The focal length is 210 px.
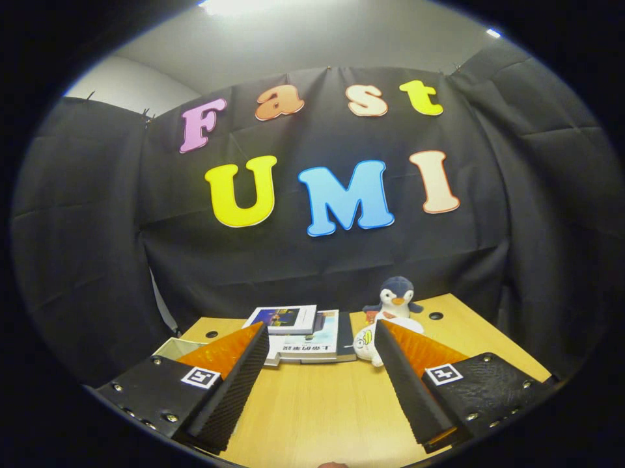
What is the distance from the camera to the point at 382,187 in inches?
32.11

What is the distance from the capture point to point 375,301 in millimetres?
855

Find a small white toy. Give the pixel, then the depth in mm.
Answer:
(366, 344), 475 mm

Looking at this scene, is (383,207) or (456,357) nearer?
(456,357)

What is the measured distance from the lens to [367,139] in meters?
0.81

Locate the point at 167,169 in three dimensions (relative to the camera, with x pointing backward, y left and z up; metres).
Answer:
(-0.906, 0.779, 0.405)

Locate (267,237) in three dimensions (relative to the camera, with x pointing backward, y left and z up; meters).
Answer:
(-0.890, 0.192, -0.016)

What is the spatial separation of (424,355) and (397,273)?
31.82 inches

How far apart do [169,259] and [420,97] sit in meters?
1.59

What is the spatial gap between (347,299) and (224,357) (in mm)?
850

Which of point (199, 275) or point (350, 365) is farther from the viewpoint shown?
point (199, 275)

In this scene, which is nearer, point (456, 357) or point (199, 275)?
point (456, 357)

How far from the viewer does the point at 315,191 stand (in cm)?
85.3

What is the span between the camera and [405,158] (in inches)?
31.10

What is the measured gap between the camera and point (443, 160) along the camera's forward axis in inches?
29.76

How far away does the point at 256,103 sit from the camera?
2.779ft

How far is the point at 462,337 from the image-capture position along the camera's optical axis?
1.482 ft

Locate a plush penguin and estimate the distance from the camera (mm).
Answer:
(396,299), 550 mm

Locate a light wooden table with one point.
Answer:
(316, 403)

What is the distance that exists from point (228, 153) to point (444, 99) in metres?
1.13
